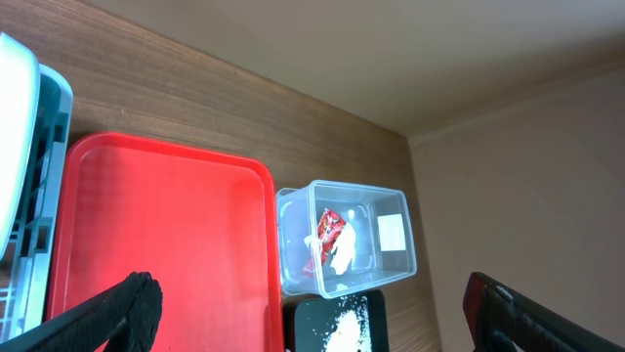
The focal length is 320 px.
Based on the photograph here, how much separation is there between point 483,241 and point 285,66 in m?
0.678

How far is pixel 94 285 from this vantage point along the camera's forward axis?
1.142 ft

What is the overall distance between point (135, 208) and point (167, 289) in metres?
0.111

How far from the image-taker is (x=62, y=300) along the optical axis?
325 millimetres

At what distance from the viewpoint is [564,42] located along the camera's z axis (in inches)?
23.49

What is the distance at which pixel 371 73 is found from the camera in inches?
25.34

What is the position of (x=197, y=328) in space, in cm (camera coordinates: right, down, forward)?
(-15.3, 20.0, 41.9)

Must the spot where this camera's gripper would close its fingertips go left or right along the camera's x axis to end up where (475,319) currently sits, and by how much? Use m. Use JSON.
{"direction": "right", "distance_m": 0.047}

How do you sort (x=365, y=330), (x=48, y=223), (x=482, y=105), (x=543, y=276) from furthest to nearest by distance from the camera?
(x=482, y=105) → (x=543, y=276) → (x=365, y=330) → (x=48, y=223)

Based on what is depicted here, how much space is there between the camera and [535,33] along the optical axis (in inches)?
22.15

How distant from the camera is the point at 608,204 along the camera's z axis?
67.2cm

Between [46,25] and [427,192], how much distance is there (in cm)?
92.1

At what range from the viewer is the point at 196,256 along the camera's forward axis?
44.0 centimetres

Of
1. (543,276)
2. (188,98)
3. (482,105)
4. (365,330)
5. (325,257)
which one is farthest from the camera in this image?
(482,105)

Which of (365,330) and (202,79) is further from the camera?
(365,330)

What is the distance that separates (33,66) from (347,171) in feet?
1.995

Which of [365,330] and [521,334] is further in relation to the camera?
[365,330]

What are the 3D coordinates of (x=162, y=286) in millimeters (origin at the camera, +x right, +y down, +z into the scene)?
(-191, 139, 399)

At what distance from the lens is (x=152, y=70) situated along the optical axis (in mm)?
455

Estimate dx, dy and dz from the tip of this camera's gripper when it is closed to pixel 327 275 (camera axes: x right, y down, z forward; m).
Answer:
(0.029, 0.154, 0.513)

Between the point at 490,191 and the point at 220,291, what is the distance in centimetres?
72.8

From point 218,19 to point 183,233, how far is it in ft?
1.024

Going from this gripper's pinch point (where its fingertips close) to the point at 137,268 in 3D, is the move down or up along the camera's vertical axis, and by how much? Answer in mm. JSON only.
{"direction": "down", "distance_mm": 77}

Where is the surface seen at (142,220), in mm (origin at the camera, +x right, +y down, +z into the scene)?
(-216, 54, 399)

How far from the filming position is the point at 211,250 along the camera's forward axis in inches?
18.05

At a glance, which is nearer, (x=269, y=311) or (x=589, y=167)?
(x=269, y=311)

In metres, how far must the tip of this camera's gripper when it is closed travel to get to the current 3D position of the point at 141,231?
0.372
